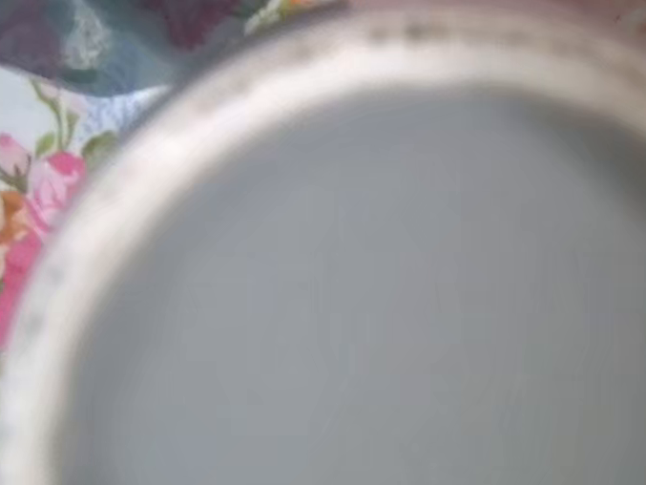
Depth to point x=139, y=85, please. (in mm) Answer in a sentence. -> Point x=139, y=85 sits 142 millimetres from the camera.
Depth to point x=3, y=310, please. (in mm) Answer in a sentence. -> Point x=3, y=310 sits 154 millimetres from the camera.
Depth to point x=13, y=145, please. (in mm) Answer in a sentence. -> Point x=13, y=145 sits 151 millimetres from the camera.
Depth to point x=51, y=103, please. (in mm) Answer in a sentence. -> Point x=51, y=103 sits 149 millimetres from the camera.
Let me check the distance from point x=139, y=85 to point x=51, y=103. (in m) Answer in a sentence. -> Point x=139, y=85 and point x=51, y=103 are 0.020 metres apart.
